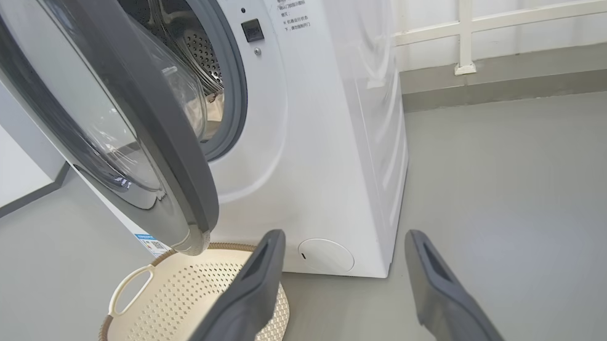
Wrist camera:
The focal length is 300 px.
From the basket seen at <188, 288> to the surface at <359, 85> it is 53.7 centimeters.
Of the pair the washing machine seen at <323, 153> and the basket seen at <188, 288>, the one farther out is the basket.
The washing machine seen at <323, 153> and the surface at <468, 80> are 82.1 centimeters apart.
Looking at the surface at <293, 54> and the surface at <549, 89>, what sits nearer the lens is the surface at <293, 54>.
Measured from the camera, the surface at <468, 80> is 97.5 centimeters away.
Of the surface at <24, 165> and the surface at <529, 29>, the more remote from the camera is the surface at <24, 165>.
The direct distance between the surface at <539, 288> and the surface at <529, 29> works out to 97.3 centimeters.
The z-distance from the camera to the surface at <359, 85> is 40.5 centimeters.
